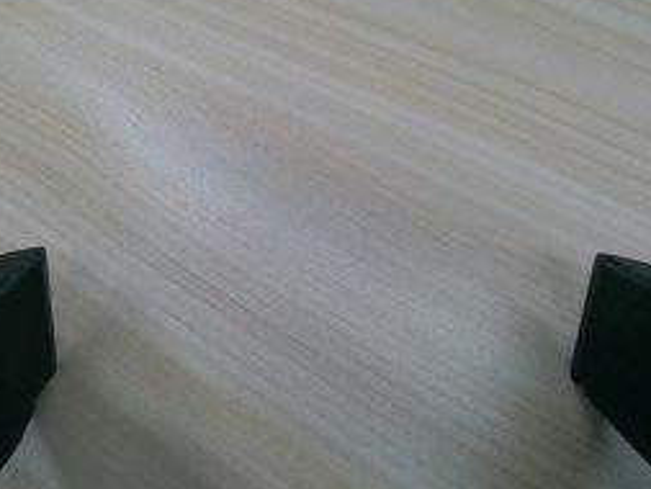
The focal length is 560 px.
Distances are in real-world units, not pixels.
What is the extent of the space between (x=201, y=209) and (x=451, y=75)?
6.7cm

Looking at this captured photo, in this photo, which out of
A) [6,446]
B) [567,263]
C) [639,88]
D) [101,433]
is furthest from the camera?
[639,88]

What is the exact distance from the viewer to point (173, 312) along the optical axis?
10.2 centimetres

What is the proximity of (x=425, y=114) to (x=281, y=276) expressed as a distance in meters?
0.051

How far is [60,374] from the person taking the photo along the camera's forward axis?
0.095 metres

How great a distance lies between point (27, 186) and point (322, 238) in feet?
0.204

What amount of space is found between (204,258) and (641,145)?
98 mm

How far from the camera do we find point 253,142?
120 mm

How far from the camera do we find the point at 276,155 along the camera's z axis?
11.9 centimetres

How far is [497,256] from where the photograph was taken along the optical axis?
115mm

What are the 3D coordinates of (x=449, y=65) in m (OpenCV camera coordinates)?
(0.029, -0.042, 0.135)

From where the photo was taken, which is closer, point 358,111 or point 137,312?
point 137,312

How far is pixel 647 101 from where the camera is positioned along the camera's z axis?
0.136 m

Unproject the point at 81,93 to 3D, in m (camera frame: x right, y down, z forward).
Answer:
(-0.056, -0.034, 0.120)

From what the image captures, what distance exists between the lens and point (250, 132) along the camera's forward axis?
0.397 feet

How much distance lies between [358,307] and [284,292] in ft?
0.047

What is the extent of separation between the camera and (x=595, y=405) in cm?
9.5

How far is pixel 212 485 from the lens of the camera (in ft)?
0.297

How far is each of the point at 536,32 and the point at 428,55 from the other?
0.094 feet

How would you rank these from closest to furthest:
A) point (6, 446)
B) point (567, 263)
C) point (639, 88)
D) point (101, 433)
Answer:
point (6, 446) < point (101, 433) < point (567, 263) < point (639, 88)

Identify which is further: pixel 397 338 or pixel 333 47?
pixel 333 47

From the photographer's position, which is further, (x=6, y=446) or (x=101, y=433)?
(x=101, y=433)

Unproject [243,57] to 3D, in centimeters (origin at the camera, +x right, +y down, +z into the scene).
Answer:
(-2.0, -4.4, 13.0)
